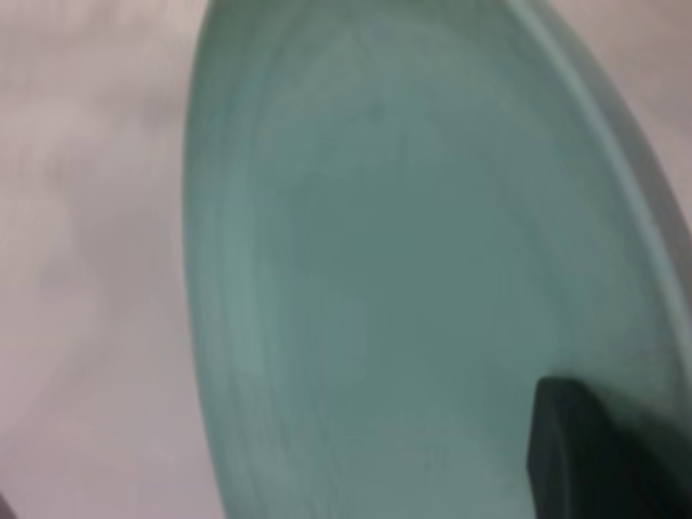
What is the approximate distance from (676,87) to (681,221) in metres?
0.06

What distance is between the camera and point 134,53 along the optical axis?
0.42 m

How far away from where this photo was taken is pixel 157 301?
34.9cm

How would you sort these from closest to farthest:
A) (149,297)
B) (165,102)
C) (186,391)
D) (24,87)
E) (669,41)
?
(669,41)
(186,391)
(149,297)
(165,102)
(24,87)

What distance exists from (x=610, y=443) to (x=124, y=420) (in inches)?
10.91

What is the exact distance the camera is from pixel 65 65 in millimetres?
446

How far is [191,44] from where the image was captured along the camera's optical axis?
404 mm

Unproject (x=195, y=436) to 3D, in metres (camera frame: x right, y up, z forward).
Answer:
(-0.068, -0.081, 0.312)

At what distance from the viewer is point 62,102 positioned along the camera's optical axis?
1.429 feet

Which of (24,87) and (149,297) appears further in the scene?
(24,87)

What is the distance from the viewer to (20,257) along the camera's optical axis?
0.40m

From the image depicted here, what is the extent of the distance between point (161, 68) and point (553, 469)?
14.43 inches

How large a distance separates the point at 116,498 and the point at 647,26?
0.33 metres

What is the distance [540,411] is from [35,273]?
0.35 metres

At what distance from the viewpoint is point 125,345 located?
0.35m

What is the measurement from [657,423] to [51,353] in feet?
1.08

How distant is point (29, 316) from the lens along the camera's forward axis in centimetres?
38.0

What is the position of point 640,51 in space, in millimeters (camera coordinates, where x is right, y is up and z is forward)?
(131, 93, 290)

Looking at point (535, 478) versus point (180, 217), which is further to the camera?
point (180, 217)

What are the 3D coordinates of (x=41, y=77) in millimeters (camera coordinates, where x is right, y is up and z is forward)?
(-203, 128, 452)

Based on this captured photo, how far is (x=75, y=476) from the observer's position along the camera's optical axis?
0.33m

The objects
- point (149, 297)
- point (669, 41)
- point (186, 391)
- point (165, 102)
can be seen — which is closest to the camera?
point (669, 41)

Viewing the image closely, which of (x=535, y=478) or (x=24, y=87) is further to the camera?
(x=24, y=87)
